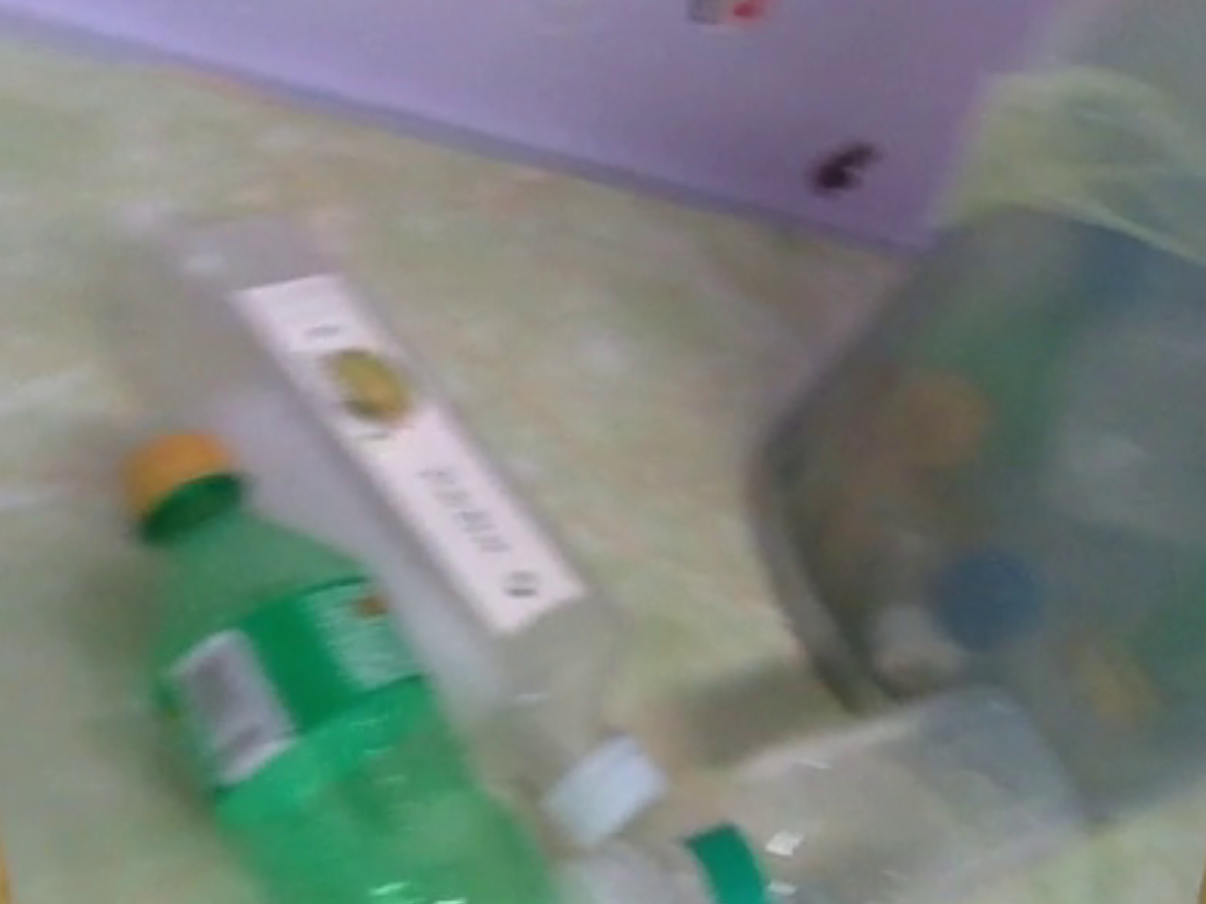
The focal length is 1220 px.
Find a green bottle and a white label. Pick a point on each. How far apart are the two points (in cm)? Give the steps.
Green bottle: pixel (405, 880), depth ≈ 25.9 cm
White label: pixel (350, 365), depth ≈ 34.2 cm
Gap across the image ≈ 11.7 cm
Depth gap = 34.2 − 25.9 = 8.3 cm
Total distance = √(gap across the image² + depth gap²) = √(11.7² + 8.3²) = 14.3 cm
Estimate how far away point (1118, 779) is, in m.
0.406
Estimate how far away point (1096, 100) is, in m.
0.325
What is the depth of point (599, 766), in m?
0.318
